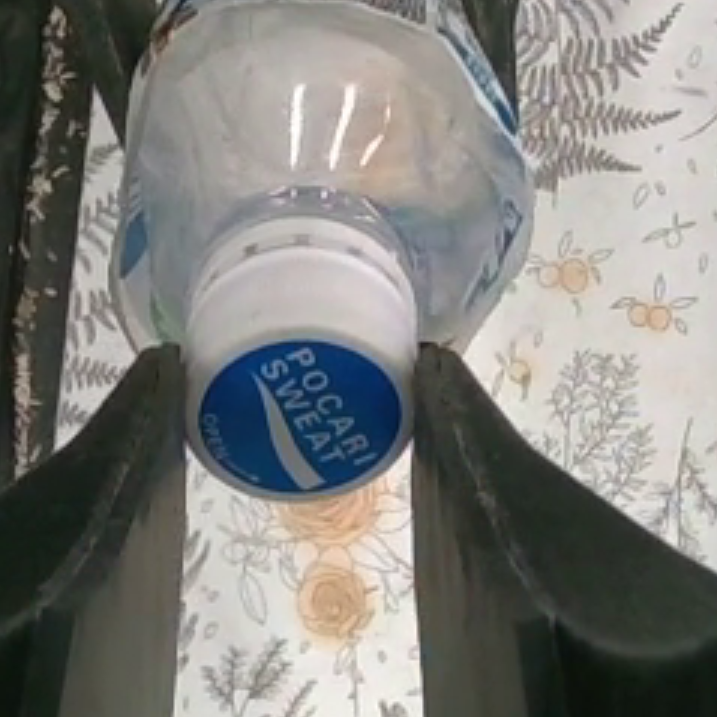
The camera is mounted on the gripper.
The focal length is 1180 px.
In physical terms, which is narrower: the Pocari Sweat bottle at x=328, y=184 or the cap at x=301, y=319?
cap
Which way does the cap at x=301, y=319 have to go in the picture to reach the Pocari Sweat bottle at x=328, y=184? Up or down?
up
